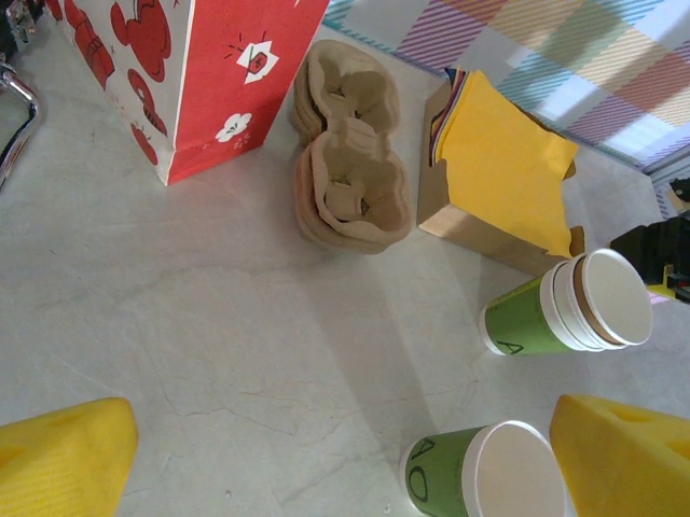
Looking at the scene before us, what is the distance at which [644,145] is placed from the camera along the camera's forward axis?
0.779 metres

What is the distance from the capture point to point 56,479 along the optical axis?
0.227ft

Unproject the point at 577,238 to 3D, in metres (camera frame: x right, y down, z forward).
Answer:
(0.300, -0.027, 0.529)

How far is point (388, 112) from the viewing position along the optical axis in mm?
431

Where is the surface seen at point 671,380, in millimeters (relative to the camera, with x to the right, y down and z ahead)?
(477, 174, 601)

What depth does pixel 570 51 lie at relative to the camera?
1.968 feet

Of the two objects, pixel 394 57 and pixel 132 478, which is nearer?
pixel 132 478

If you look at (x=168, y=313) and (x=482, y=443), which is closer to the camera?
(x=482, y=443)

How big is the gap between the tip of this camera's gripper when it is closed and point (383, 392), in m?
0.316

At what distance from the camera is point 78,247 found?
32.3 centimetres

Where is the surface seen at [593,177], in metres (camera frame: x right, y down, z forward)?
(0.429, -0.139, 0.707)

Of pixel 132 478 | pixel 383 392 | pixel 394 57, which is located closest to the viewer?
pixel 132 478

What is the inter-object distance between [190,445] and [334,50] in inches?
14.90

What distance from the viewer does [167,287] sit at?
1.121 ft

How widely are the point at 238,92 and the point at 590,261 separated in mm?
325

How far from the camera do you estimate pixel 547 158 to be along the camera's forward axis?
1.883 feet

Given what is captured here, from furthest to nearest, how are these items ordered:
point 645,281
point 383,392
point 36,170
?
point 645,281
point 383,392
point 36,170

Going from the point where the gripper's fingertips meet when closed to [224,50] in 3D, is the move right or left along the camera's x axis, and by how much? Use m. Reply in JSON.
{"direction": "left", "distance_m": 0.073}

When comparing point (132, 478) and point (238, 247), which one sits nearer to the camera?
point (132, 478)

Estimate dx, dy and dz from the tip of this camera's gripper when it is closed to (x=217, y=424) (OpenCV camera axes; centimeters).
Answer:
(-9.4, 9.1, 22.9)

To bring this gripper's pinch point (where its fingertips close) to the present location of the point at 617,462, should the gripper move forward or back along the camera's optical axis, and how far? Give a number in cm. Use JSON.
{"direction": "back", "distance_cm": 2.0}

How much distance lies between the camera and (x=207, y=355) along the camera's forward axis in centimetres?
33.7

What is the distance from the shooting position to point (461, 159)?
0.508 m

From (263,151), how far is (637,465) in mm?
409

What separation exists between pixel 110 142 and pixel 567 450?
39.4 centimetres

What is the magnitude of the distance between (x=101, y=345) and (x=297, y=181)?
20.3 cm

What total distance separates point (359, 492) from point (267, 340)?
0.148 metres
